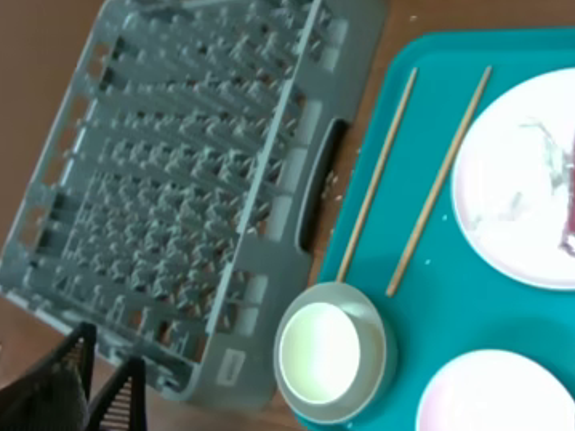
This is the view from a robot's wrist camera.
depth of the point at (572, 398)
14.4in

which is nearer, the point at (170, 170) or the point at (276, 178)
the point at (276, 178)

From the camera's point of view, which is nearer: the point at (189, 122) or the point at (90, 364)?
the point at (90, 364)

